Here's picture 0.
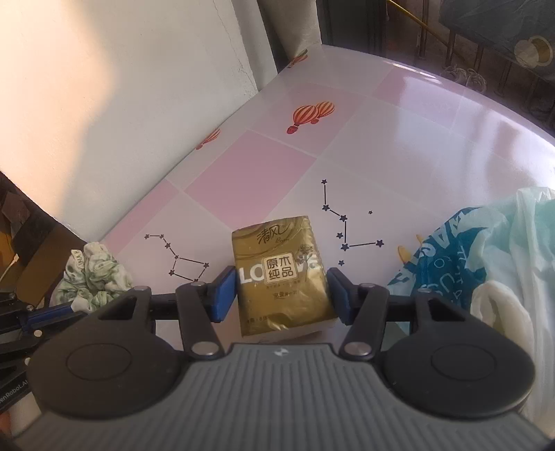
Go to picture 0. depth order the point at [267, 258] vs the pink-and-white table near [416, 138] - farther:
the pink-and-white table near [416, 138]
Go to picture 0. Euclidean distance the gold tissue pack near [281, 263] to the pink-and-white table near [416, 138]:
0.19 m
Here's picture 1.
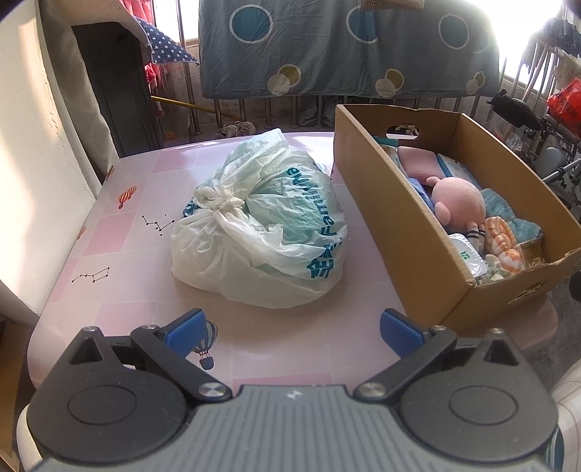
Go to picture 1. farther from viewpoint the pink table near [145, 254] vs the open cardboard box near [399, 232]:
the pink table
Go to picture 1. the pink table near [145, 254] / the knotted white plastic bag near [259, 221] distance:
0.20 m
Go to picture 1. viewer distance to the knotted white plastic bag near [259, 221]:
0.30 m
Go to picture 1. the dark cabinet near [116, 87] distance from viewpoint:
0.55 m
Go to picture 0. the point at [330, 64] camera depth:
0.31 m
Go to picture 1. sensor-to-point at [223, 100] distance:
1.39 m
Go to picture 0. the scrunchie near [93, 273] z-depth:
0.19 m
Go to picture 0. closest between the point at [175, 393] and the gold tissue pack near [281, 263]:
the point at [175, 393]
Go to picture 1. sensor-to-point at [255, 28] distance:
1.02 m
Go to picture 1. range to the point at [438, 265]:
0.22 m
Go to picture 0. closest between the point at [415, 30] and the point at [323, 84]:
the point at [323, 84]
